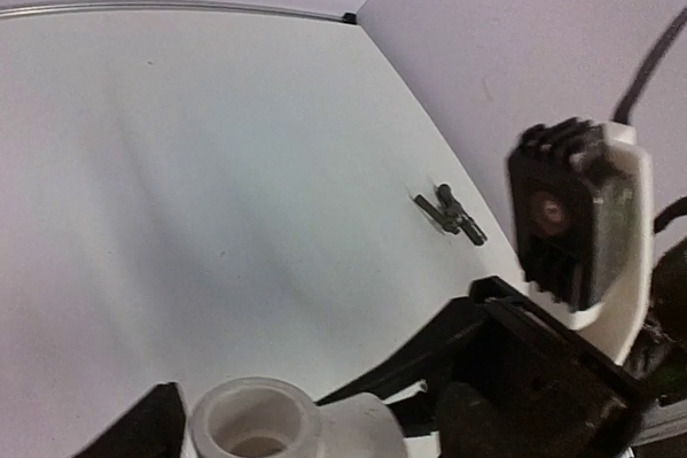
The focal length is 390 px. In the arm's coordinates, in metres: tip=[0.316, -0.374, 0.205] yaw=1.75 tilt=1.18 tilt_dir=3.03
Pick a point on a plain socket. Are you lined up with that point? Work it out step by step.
Plain socket: at (258, 429)
Going straight down, the gripper lands at: (317, 404)
Offset right in the picture: about -0.007 m
Offset up in the picture: about -0.007 m
Picture right, in the arm's axes = (cos(yaw), sin(yaw)) = (cos(1.75), sin(1.75)) = (-0.178, 0.984)
Picture up, in the arm's axes = (-sin(yaw), cos(yaw)) = (-0.984, -0.178)
Move = offset right * picture right + offset up * picture up = -0.007 * (-0.178, 0.984) + (-0.007) * (-0.984, -0.178) = (0.008, -0.006) m
Goal = tip + move = (0.316, -0.374) + (0.008, -0.006) = (0.324, -0.380) m
Length of the move = sqrt(0.008^2 + (-0.006)^2) = 0.010 m
Lined up (within 0.02 m)? 0.010 < 0.02, so yes
